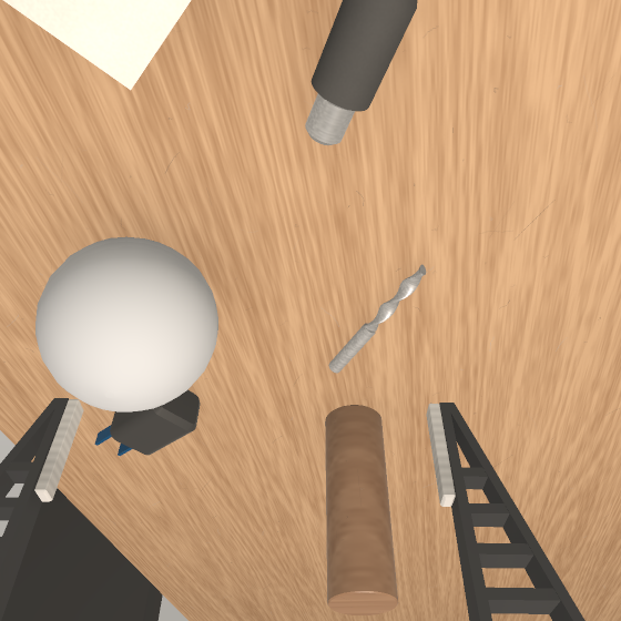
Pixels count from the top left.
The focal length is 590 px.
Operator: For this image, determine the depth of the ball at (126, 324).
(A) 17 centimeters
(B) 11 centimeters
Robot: A
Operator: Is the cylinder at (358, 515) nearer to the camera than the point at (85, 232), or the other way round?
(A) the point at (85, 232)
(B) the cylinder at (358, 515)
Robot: A
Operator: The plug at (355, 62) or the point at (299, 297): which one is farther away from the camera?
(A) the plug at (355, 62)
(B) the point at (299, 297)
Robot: B
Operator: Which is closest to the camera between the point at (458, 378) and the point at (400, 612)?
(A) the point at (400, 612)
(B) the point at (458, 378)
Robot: B
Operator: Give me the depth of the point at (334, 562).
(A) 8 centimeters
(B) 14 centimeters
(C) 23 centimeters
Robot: C
